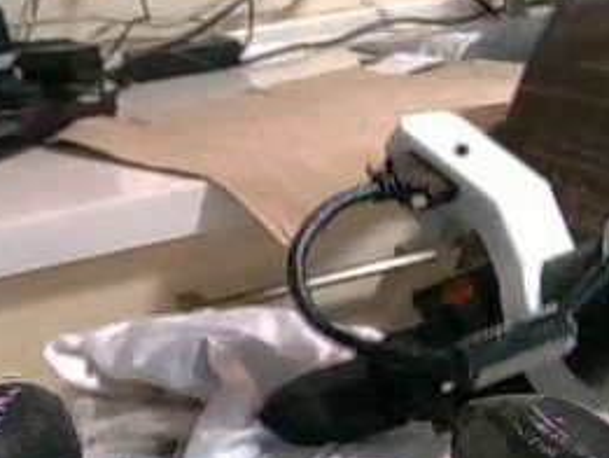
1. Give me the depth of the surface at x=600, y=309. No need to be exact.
32 cm
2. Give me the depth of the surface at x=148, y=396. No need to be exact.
46 cm
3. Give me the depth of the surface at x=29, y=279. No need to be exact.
69 cm
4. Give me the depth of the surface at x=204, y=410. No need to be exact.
43 cm
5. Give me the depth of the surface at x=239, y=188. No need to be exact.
69 cm
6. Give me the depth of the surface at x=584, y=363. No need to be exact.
33 cm
